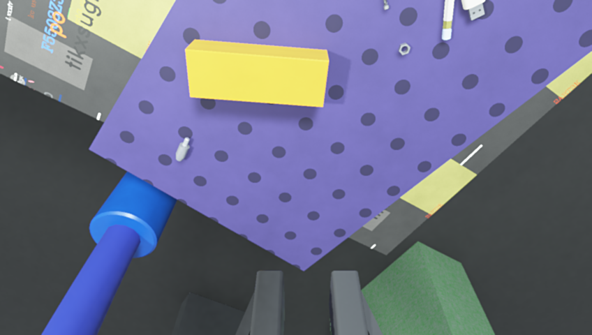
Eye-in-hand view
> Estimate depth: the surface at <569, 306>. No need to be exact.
2002mm
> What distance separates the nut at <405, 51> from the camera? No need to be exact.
350mm
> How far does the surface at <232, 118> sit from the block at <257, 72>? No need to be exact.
84mm
